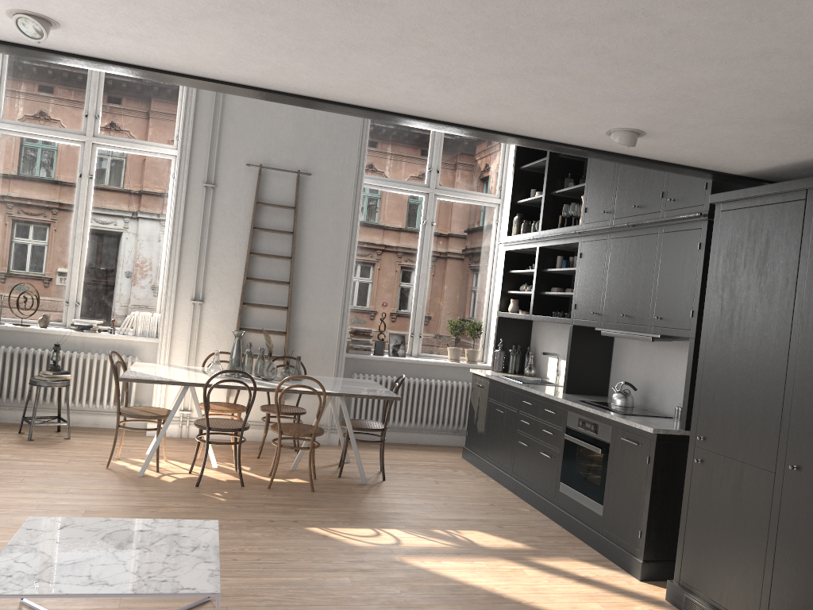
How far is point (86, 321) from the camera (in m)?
7.05
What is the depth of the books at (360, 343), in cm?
780.7
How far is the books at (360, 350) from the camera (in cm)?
779.0
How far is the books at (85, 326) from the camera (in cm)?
704.6
